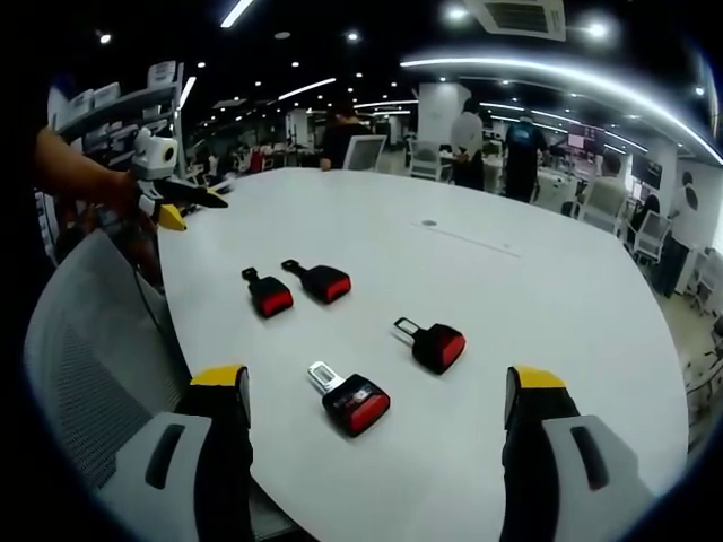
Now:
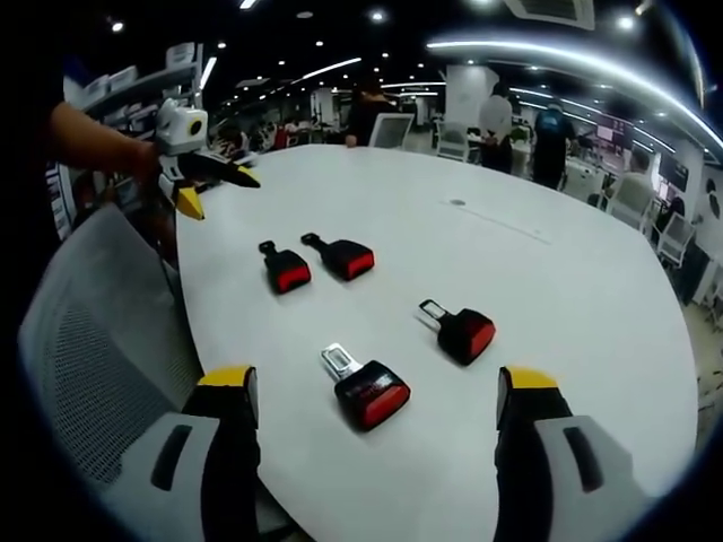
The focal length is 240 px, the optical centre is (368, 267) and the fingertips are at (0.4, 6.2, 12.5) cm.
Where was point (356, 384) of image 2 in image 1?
[341, 395]
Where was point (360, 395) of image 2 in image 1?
[346, 404]
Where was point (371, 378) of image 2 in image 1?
[354, 389]
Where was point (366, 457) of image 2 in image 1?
[354, 461]
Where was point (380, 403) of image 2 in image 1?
[363, 411]
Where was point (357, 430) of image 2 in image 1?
[344, 437]
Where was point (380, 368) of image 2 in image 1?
[361, 380]
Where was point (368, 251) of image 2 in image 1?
[345, 275]
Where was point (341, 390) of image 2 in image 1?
[328, 401]
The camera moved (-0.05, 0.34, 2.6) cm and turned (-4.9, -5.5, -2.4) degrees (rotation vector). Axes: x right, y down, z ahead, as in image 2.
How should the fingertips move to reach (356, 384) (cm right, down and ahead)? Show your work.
Same point in image 1: (341, 395)
Lens distortion: too large to triangulate
Depth ~ 17.5 cm
Right of the camera ~ -1.0 cm
Down from the camera ~ 9.4 cm
From the fingertips = (right, down, depth) - fingertips = (-1.0, 9.4, 17.5) - (0.4, 6.2, 12.5) = (-1.4, 3.2, 5.0) cm
Between the fingers? no
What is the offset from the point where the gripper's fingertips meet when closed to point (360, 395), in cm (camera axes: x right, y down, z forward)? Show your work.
Same point in image 1: (346, 404)
Lens distortion: too large to triangulate
Depth ~ 16.7 cm
Right of the camera ~ -0.6 cm
Down from the camera ~ 9.9 cm
From the fingertips = (right, down, depth) - fingertips = (-0.6, 9.9, 16.7) - (0.4, 6.2, 12.5) = (-1.0, 3.7, 4.2) cm
Between the fingers? no
